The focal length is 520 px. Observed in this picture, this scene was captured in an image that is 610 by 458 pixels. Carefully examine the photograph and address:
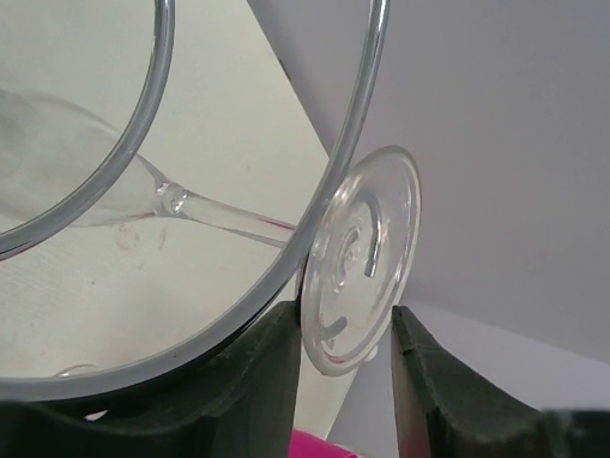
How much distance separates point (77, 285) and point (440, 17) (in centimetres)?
30.8

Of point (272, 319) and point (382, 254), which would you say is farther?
point (382, 254)

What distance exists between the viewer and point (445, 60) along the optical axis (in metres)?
0.389

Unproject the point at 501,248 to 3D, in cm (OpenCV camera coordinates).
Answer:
(23.5, 2.3, 59.8)

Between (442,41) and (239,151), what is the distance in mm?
193

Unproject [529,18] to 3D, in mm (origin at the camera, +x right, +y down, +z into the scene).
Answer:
(142, -134, 320)

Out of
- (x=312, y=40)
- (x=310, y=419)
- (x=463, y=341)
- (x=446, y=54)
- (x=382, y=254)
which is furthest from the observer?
(x=463, y=341)

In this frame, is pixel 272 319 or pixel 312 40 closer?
pixel 272 319

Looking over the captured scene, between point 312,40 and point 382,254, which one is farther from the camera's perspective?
point 312,40

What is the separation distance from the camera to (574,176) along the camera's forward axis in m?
0.424

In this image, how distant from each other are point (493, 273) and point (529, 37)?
40.1cm

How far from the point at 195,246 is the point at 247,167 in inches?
3.37

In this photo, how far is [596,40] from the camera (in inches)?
12.10

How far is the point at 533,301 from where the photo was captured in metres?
0.676

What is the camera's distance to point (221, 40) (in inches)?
16.38

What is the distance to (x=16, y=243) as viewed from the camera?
1.023 feet

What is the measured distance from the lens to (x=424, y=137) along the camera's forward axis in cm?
48.6

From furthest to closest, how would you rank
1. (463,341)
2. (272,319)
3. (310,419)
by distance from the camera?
1. (463,341)
2. (310,419)
3. (272,319)

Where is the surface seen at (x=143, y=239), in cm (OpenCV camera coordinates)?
(-11.8, 0.8, 40.0)

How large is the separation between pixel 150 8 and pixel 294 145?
201 millimetres

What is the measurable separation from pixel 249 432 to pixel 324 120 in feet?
1.578

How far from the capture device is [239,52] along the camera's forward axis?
43.5 centimetres

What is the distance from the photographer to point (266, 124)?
485 mm
